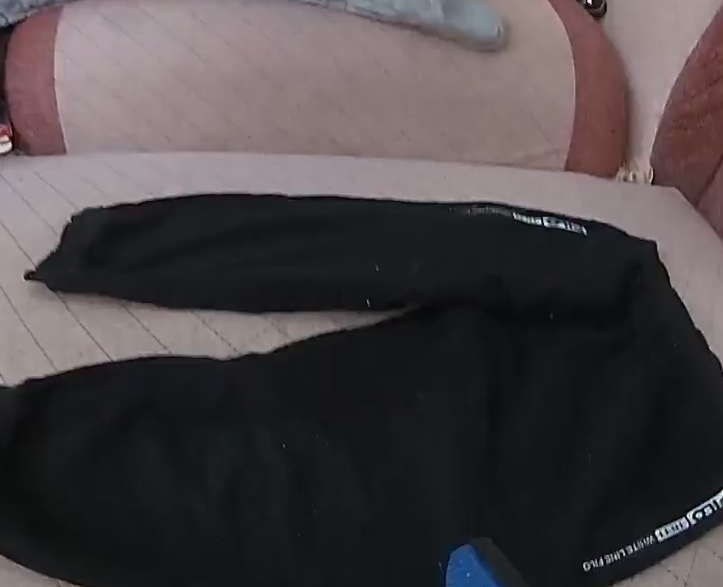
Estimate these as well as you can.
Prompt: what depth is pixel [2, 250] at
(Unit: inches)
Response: 16.1in

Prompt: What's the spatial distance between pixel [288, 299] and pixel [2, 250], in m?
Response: 0.259m

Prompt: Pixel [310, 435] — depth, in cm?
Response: 28.5cm

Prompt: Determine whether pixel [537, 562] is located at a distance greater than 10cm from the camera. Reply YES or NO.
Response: YES

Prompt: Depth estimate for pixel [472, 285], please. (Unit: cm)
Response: 40.3cm

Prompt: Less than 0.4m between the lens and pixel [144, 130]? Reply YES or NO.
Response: NO

